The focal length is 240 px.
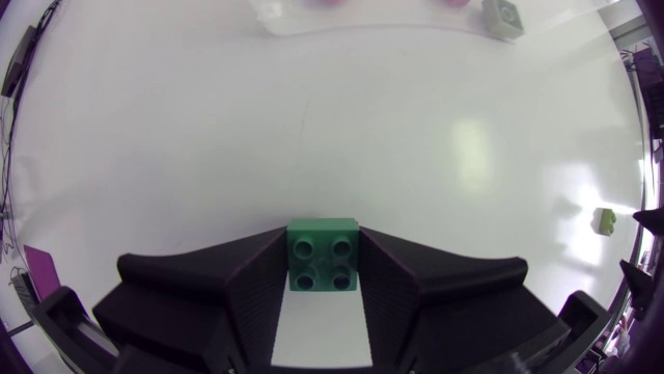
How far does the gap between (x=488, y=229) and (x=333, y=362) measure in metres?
0.153

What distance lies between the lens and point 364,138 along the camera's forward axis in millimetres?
140

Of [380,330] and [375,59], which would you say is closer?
[380,330]

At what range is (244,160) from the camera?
139 mm

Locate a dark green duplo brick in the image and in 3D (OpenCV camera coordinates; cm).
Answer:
(323, 255), at (0.0, 3.7, 9.8)

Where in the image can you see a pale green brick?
[502,17]

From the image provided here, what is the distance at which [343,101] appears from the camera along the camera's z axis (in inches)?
5.53

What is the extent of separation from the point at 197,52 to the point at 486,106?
0.718ft

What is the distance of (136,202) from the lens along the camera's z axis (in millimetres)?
139

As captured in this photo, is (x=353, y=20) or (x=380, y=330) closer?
(x=380, y=330)

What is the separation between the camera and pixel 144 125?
14.0cm

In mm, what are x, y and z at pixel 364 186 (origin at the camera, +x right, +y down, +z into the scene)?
(25, 10, 139)

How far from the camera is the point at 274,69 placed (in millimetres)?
141

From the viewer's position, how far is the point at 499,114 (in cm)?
14.0

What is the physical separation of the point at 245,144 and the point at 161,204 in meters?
0.078

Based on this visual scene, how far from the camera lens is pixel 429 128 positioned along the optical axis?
14.0 cm

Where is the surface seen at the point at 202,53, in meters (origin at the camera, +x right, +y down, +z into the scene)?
(-0.088, -0.085, 0.142)

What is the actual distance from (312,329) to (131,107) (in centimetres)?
22.1
